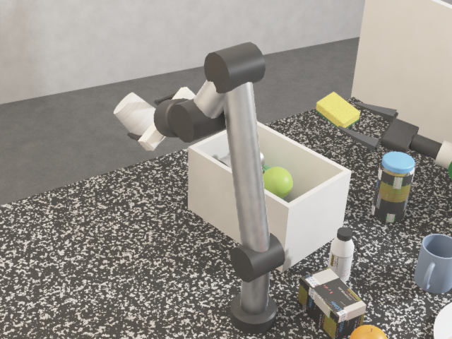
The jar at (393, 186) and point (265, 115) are 6 ft apart.
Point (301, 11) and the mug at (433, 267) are 9 ft apart.
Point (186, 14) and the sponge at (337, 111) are 7 ft apart.
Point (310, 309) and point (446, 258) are 1 ft apart.
